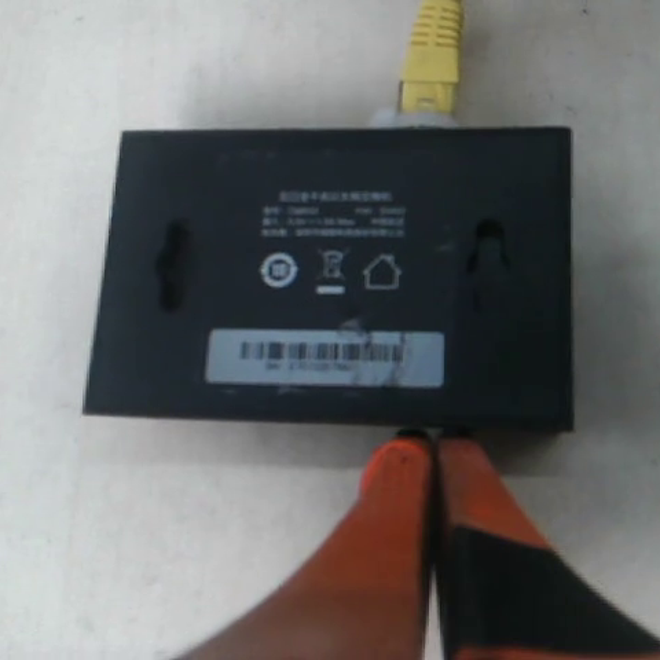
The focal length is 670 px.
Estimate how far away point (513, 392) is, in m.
0.102
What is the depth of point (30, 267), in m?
0.140
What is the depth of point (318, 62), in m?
0.146
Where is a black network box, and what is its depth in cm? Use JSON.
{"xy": [300, 275], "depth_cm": 10.7}
